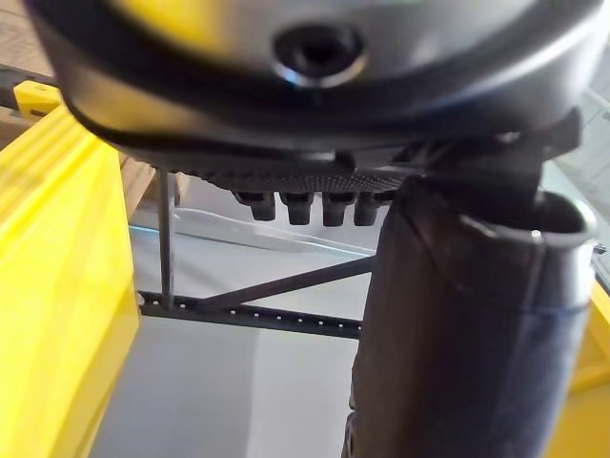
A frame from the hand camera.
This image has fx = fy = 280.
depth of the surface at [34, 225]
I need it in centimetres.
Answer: 21.6
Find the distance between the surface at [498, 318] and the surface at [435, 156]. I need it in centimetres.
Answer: 3.0
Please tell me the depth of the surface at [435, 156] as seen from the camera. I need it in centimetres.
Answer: 5.3
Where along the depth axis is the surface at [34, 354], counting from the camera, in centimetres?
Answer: 24.5
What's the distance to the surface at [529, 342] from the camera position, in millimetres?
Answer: 48
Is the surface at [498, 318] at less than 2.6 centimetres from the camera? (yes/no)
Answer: no
